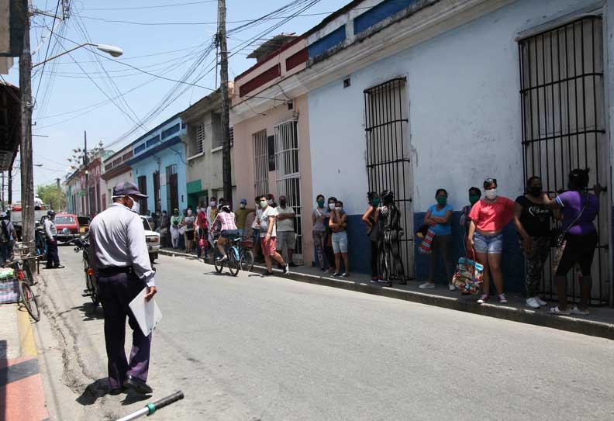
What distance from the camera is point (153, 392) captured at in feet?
15.9

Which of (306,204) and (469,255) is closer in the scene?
(469,255)

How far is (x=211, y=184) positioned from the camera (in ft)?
75.2

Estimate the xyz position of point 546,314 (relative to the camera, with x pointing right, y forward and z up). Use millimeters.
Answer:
(2976, 6875, -1288)

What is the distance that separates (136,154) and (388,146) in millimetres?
27039

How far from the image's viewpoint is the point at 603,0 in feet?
23.5

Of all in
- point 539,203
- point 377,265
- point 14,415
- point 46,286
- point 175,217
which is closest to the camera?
point 14,415

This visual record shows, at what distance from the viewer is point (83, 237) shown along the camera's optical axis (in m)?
9.92

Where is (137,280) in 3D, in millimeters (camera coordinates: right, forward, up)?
(-1418, 4641, -584)

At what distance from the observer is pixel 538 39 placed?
823 centimetres

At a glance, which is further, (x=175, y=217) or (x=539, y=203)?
(x=175, y=217)

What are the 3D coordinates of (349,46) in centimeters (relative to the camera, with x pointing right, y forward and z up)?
(94, 1228, 362)

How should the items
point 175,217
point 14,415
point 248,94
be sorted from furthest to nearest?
point 175,217 → point 248,94 → point 14,415

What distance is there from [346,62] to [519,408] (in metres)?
9.86

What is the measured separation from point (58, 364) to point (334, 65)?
30.3 ft

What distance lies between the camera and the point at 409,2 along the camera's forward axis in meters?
10.8

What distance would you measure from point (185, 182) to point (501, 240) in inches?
794

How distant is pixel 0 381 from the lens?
5305 millimetres

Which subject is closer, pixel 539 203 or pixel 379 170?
pixel 539 203

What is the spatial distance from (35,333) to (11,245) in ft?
28.4

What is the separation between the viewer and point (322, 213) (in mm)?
12859

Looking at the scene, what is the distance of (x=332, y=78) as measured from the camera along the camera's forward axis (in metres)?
13.5

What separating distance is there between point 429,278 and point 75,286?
794 centimetres
